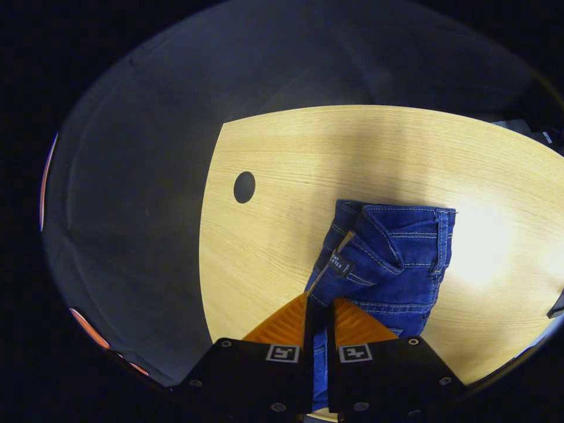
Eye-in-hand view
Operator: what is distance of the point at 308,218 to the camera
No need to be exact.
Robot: 22 cm
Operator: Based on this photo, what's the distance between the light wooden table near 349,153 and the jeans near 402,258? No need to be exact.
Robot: 14 cm
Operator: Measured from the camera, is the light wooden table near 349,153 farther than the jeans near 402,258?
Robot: yes
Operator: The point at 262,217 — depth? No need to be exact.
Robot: 26 cm
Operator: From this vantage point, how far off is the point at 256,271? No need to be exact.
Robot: 27 cm
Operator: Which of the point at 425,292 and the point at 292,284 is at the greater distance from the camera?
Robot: the point at 292,284
